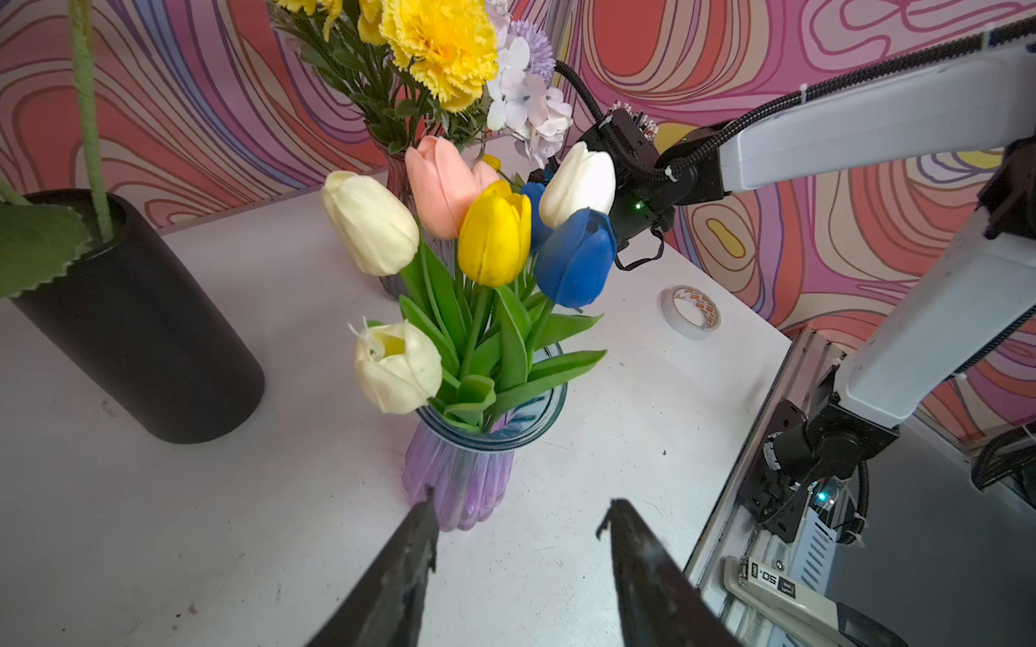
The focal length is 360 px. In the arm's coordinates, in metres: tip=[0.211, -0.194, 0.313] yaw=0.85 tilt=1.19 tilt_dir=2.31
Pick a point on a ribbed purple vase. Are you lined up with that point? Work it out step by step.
Ribbed purple vase: pixel (459, 476)
Going straight down, the gripper lands at: (436, 611)
Error right in the picture: about -0.001 m
Error up in the picture: about 0.070 m
Picture right, in the arm's axes = (cos(yaw), sin(yaw)) = (cos(0.85), sin(0.85)) = (0.660, 0.751)
Picture up, in the arm's axes = (-sin(yaw), cos(yaw)) = (-0.751, 0.660)
Move = error right * picture right + error up * picture up = -0.001 * (0.660, 0.751) + 0.070 * (-0.751, 0.660) = (-0.053, 0.045) m
New position = tip + move = (0.211, -0.194) + (-0.053, 0.045) = (0.158, -0.149) m
Length of the move = sqrt((-0.053)^2 + 0.045^2) = 0.070 m
Lined up (within 0.02 m)? 0.070 >= 0.02, so no
